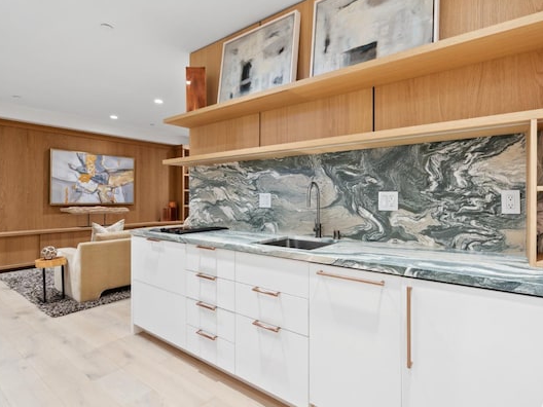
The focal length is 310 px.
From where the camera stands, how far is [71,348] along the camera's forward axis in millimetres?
2525

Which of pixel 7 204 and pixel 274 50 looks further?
pixel 7 204

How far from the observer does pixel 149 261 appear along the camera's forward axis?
8.41 ft

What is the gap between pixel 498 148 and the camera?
1.58 metres

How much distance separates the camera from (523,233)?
1.52 meters

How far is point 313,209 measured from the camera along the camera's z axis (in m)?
2.31

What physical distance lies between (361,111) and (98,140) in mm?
5752

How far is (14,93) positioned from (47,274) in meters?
2.60

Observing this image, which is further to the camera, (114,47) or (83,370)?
(114,47)

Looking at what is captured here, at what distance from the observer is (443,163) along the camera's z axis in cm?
174

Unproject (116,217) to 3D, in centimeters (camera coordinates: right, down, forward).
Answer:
(-312, 27, 642)

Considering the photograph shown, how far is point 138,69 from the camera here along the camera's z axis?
3491mm

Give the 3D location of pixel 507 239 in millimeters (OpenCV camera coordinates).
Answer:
(1202, 185, 1551)

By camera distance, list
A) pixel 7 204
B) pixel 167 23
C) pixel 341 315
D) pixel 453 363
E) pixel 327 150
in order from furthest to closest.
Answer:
pixel 7 204 > pixel 167 23 > pixel 327 150 > pixel 341 315 > pixel 453 363

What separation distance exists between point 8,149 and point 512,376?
21.8 feet

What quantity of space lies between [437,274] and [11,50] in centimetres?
402

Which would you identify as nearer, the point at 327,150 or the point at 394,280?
the point at 394,280

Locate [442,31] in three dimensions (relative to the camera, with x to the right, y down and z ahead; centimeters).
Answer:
(95, -96, 168)

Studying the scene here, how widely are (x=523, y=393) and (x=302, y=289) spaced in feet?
3.04

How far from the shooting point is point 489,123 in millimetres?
1340

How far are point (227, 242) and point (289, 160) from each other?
84 cm

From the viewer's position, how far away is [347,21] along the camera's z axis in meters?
2.00

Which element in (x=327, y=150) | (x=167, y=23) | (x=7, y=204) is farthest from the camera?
(x=7, y=204)
